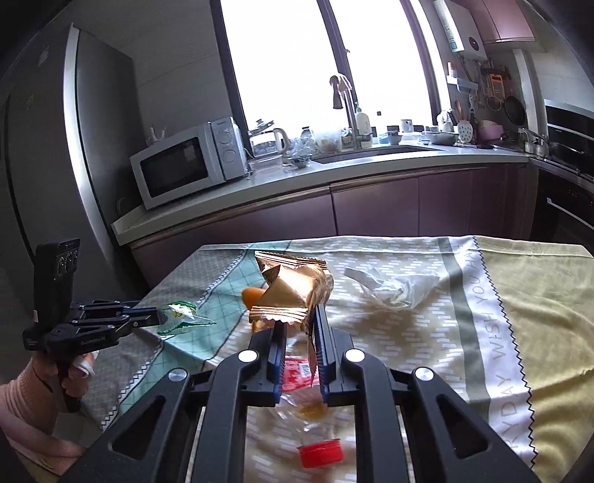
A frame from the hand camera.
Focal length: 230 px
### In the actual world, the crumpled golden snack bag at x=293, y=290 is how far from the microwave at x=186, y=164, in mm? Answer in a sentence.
As the crow flies, the crumpled golden snack bag at x=293, y=290 to the microwave at x=186, y=164 is 841 mm.

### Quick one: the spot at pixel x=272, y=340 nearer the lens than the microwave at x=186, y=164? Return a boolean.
true

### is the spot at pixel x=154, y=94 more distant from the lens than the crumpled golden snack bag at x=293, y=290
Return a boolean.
true

